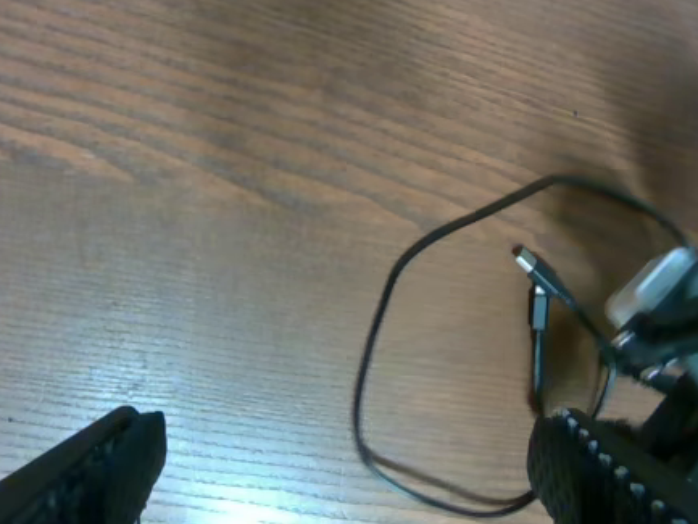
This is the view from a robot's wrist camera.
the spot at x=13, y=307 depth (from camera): 26 cm.
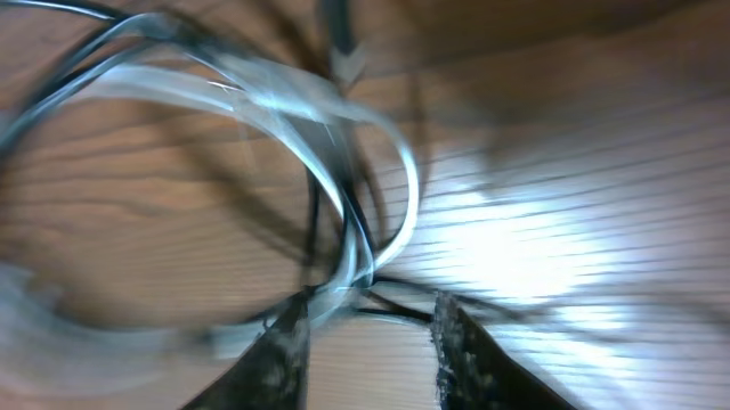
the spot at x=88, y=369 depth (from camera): 33 cm.
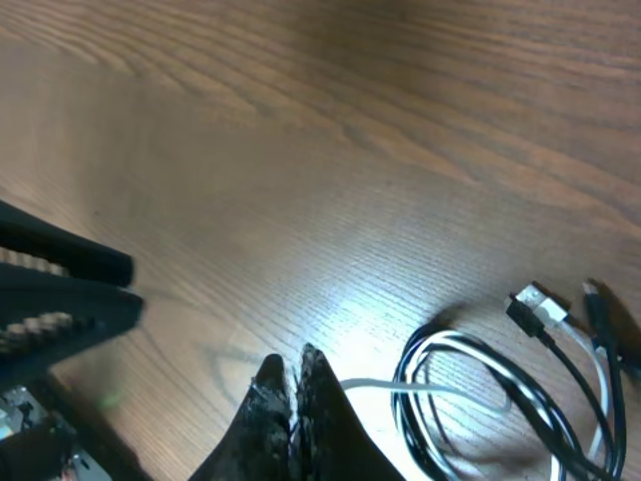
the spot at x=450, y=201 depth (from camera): 29 cm.
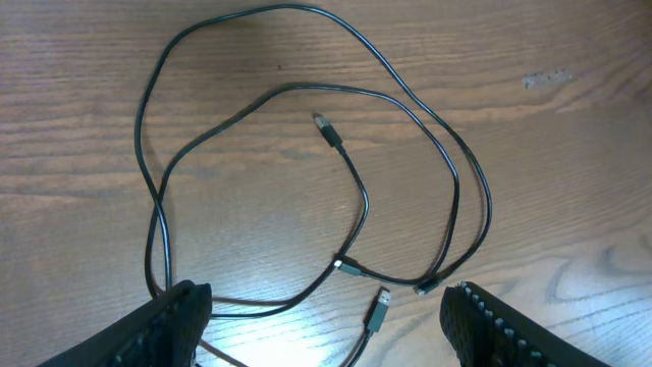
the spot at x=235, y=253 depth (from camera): 30 cm.
